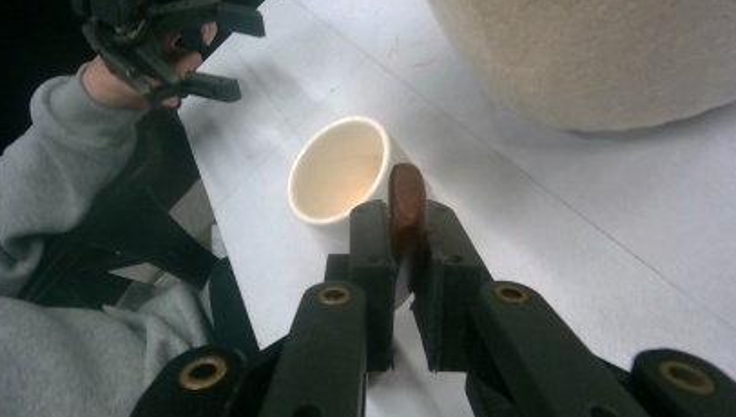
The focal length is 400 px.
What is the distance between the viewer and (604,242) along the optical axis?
18.5 cm

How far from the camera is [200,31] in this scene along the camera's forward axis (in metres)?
0.350

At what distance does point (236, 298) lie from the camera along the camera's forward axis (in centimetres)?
37.9

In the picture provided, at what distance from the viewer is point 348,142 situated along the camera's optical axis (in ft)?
0.734

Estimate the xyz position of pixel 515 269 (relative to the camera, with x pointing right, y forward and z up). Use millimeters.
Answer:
(75, 200, -31)

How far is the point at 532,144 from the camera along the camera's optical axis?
8.83 inches

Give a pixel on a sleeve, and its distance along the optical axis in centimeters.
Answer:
(24, 216), 40.4 centimeters

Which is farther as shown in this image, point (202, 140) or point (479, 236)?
point (202, 140)

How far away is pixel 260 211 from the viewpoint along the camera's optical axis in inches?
12.85

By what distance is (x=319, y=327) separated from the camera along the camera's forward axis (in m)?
0.063

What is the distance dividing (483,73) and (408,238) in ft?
0.449

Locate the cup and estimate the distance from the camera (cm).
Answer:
(336, 171), 23.5 cm

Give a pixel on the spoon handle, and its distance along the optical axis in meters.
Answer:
(406, 198), 0.091 meters

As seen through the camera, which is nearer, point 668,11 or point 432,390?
point 668,11

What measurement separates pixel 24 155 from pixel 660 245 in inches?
21.16

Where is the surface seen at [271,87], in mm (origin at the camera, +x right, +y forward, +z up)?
(-99, 402, 124)

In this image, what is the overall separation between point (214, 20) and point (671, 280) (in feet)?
1.207

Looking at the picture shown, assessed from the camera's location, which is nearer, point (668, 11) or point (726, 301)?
point (668, 11)

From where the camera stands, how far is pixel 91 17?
0.975ft

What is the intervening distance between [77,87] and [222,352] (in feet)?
1.413
